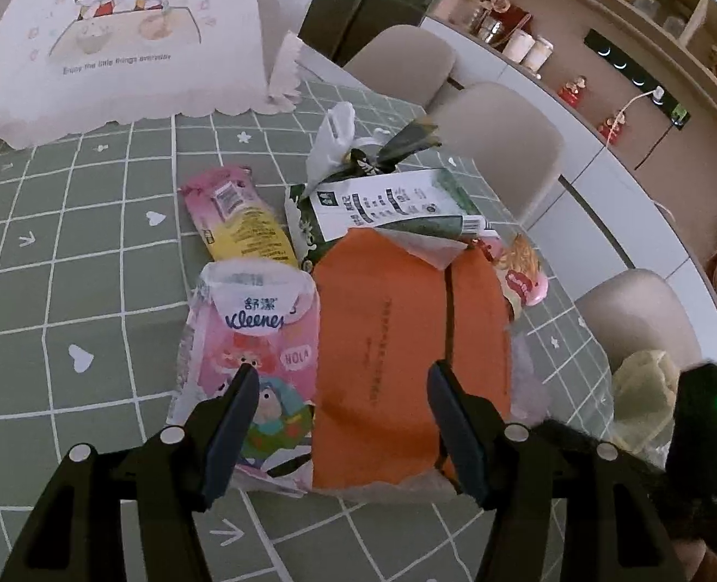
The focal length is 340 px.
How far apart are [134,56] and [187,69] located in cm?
6.2

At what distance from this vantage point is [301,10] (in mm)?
1386

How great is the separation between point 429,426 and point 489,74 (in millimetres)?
1175

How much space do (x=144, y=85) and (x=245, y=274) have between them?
25.7 centimetres

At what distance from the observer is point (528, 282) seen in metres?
0.26

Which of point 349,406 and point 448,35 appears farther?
point 448,35

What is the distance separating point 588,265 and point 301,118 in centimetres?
95.9

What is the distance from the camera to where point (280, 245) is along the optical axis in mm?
193

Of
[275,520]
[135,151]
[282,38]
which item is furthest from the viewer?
[282,38]

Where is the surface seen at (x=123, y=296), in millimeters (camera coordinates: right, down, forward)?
(-132, 3, 155)

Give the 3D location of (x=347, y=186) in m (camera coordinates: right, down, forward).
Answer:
(-0.008, -0.076, 0.237)

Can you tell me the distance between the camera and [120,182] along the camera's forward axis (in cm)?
19.4

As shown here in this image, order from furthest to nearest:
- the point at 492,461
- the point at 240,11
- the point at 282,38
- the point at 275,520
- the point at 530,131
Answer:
the point at 530,131 > the point at 282,38 > the point at 240,11 > the point at 275,520 > the point at 492,461

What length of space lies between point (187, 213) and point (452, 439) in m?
0.21

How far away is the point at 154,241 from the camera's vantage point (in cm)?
18.2

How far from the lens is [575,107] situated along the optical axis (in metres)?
0.93

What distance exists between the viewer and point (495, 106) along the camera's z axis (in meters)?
0.79

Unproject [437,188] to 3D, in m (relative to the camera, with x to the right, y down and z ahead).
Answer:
(0.064, -0.082, 0.256)

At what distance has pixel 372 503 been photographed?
0.15m

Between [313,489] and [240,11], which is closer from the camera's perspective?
[313,489]

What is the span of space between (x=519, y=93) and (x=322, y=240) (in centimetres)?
104.9

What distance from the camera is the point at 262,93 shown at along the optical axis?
1.087 ft

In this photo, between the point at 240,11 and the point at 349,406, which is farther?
the point at 240,11
